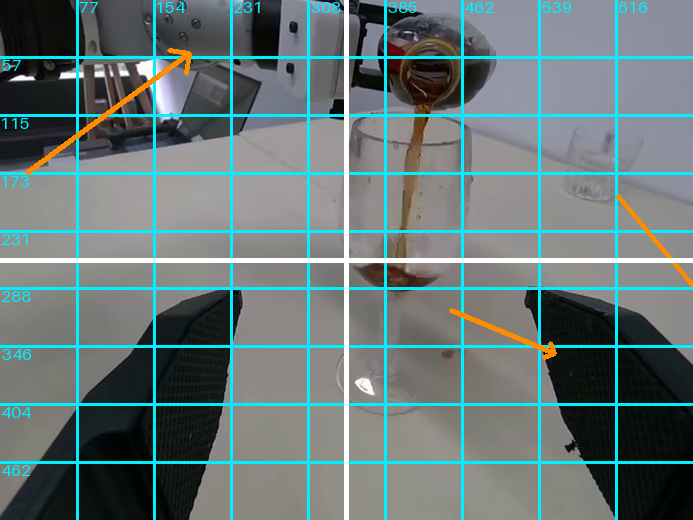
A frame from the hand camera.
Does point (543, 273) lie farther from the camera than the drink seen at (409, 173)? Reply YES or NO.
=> YES.
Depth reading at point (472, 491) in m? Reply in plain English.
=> Point (472, 491) has a depth from the camera of 0.235 m.
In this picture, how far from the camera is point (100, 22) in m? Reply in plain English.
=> The camera sees point (100, 22) at a depth of 0.255 m.
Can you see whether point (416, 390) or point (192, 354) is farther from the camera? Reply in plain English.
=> Looking at point (416, 390) and point (192, 354), the one further back is point (416, 390).
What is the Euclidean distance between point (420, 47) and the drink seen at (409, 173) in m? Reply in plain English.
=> Measured point to point, point (420, 47) and the drink seen at (409, 173) are 0.061 m apart.
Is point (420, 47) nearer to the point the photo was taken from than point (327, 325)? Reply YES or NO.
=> YES.
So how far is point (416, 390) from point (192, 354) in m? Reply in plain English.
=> The real-world distance between point (416, 390) and point (192, 354) is approximately 0.245 m.
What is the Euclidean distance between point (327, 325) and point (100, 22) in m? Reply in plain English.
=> Going straight from point (327, 325) to point (100, 22) covers 0.253 m.
